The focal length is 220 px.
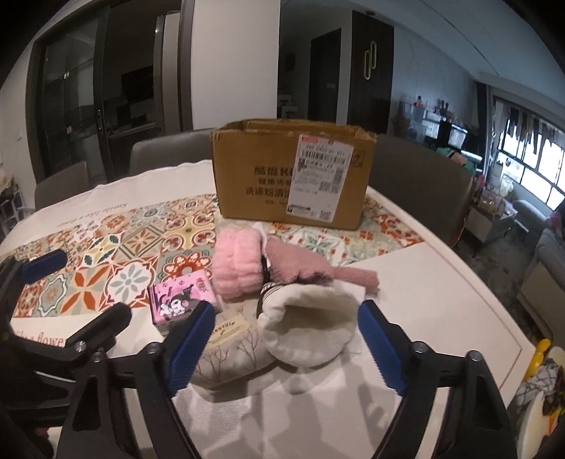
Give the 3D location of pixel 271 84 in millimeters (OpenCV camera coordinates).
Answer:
(-99, -1094, 1205)

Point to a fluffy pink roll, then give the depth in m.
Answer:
[237, 268], 0.208 m

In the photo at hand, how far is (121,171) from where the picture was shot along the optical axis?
262.0 cm

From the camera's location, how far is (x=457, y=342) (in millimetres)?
174

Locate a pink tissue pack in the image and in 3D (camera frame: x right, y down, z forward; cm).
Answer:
(180, 304), at (-10.2, 5.9, 18.9)

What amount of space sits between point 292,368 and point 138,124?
3.88 m

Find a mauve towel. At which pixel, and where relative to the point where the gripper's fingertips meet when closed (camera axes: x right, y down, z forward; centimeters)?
(304, 268), offset (1.5, -1.5, 5.4)

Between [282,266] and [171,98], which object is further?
[171,98]

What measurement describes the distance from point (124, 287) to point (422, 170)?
63.3 cm

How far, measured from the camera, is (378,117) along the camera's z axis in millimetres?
2311

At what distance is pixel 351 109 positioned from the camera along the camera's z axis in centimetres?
219.3

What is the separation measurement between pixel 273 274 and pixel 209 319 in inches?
4.42

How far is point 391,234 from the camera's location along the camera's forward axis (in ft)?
1.12

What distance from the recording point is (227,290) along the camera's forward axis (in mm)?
208

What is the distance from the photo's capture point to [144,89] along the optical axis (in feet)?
7.44

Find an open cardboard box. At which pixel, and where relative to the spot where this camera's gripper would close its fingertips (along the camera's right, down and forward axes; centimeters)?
(290,173), offset (0.5, -13.5, 16.7)

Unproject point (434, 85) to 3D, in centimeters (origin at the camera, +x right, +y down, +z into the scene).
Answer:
(234.2, -248.2, 211.1)

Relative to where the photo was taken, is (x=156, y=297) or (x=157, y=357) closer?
(x=157, y=357)

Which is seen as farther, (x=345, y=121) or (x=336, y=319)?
(x=345, y=121)

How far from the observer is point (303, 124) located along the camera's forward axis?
14.66 inches

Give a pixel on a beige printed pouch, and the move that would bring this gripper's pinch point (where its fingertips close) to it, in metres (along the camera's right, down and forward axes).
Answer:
(230, 350), offset (-0.044, 0.046, 0.021)

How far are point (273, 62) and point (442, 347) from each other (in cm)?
165.9
